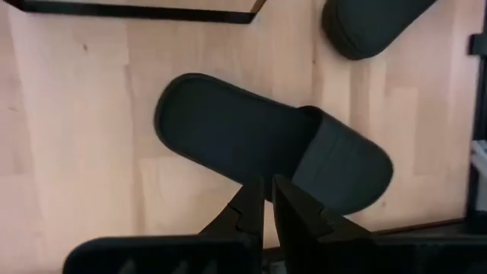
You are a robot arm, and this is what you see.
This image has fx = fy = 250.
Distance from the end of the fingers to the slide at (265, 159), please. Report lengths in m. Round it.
0.16
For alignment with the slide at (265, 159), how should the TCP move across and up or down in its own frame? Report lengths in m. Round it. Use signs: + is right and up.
(0.01, -0.06)
